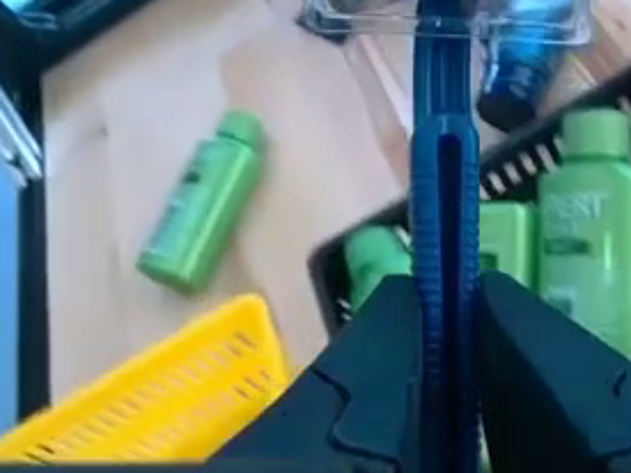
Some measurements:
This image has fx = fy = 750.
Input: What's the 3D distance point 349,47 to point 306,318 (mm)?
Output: 161
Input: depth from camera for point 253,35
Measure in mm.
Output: 463
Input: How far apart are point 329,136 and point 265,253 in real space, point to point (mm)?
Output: 70
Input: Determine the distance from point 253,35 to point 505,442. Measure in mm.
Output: 411
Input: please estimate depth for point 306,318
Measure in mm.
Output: 342
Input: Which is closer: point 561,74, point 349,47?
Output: point 561,74
